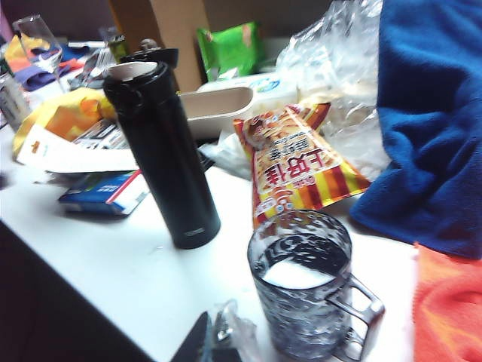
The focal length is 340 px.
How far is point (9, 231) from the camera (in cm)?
52.6
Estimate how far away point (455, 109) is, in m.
0.340
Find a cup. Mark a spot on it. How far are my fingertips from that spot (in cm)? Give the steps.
Where the fingertips would meet: at (213, 313), depth ~ 9.6 cm
Cup: at (300, 248), depth ~ 29.3 cm
Ahead = object depth - fingertip depth = 29.3 - 9.6 = 19.7 cm
Right of the fingertips ~ 5.6 cm
Down from the fingertips ~ 2.1 cm
Straight-line distance = sqrt(ahead**2 + right**2 + down**2) = sqrt(19.7**2 + 5.6**2 + 2.1**2) = 20.6 cm
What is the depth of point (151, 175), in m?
0.345
